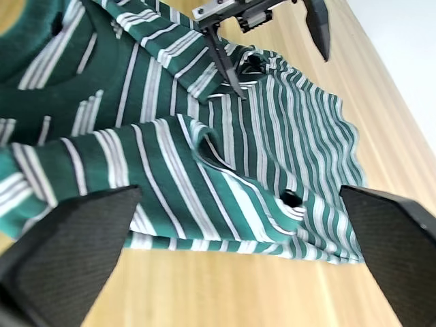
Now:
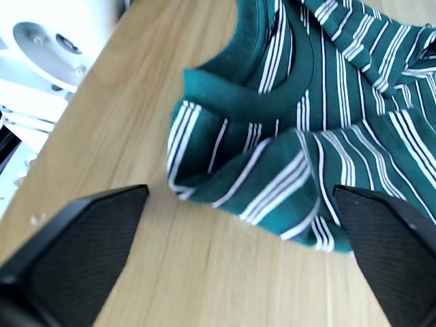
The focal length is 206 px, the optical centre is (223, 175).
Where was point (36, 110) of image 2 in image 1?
out of view
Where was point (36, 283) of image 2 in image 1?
on the gripper
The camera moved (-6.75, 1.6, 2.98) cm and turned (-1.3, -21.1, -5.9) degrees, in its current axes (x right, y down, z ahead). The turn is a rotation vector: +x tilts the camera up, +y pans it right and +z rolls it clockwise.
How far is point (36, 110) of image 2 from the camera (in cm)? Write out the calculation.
Match in image 1: out of view, so can't triangulate
Estimated depth ≈ 22.4 cm
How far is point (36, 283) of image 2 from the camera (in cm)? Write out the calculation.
Match in image 1: it moves with the camera, so can't triangulate
Estimated depth ≈ 4.5 cm
